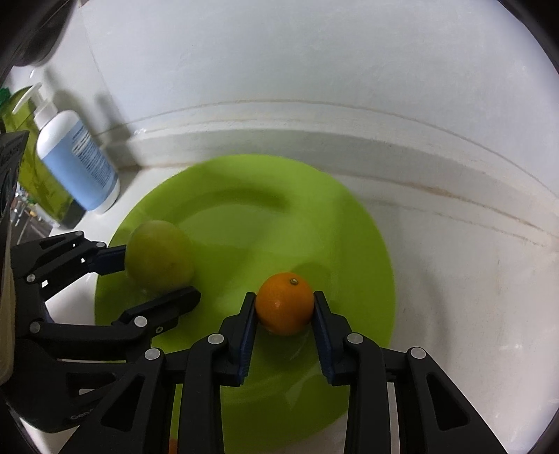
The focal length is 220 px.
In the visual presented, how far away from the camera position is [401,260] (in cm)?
14.3

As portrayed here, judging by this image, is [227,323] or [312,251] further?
[312,251]

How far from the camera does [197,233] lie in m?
0.160

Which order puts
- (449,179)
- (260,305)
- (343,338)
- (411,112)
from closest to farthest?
(343,338) → (260,305) → (411,112) → (449,179)

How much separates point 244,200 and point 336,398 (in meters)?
0.151

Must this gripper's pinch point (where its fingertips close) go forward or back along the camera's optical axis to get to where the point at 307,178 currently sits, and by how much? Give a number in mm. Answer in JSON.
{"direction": "forward", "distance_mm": 31}

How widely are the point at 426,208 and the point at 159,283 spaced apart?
8.70 inches

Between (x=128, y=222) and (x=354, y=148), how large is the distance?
20.6 centimetres

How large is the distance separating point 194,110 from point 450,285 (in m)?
0.271

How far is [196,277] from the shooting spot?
0.469 ft

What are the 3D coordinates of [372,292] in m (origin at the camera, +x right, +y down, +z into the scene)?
(0.053, 0.030, 0.115)

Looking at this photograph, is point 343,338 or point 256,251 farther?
point 256,251

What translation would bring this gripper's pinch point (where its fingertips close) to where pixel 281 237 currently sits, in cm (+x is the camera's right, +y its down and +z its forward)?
(-0.2, -3.8, 2.3)

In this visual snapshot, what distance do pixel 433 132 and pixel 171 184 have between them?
0.778ft

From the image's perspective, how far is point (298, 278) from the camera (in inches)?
4.63

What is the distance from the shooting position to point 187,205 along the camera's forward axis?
16.9cm

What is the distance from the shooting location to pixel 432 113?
0.121 meters

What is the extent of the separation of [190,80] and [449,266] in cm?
26.9

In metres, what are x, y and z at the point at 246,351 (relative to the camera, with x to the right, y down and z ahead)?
(-0.015, 0.045, 0.078)

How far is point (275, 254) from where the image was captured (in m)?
0.146

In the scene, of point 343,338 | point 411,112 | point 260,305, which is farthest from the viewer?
point 411,112

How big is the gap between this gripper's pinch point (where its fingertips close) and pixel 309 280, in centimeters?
2.0

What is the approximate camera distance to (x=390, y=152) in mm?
155

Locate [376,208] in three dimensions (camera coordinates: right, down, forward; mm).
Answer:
(78, -26, 167)

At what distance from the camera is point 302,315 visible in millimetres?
104

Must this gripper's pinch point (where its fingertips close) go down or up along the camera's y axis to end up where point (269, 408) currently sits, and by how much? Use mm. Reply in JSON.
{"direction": "down", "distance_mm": 56}

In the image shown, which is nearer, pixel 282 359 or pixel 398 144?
pixel 282 359
